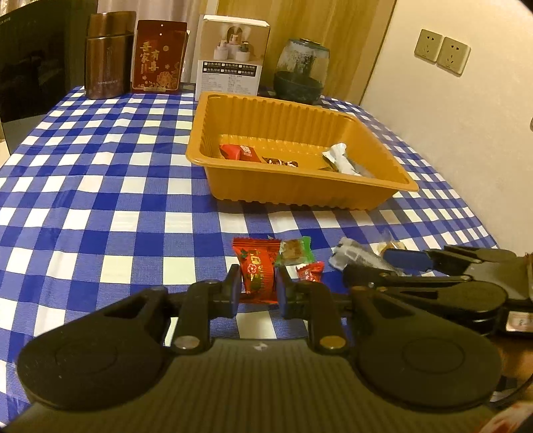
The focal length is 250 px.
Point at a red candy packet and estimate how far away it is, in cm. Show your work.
Location: (256, 254)
Edges: (254, 303), (256, 239)
Apparent span = sqrt((256 - 254)**2 + (303 - 239)**2) = 64 px
Physical span ~ 4.2 cm
Distance from the camera = focal length * physical span / apparent span = 250 * 4.2 / 64 = 16.4 cm
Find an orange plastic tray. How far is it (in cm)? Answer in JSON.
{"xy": [287, 131], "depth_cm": 39.4}
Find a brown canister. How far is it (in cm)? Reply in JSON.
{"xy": [110, 30], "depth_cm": 32.5}
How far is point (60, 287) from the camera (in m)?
0.15
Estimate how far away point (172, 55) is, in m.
0.42
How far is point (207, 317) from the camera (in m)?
0.07
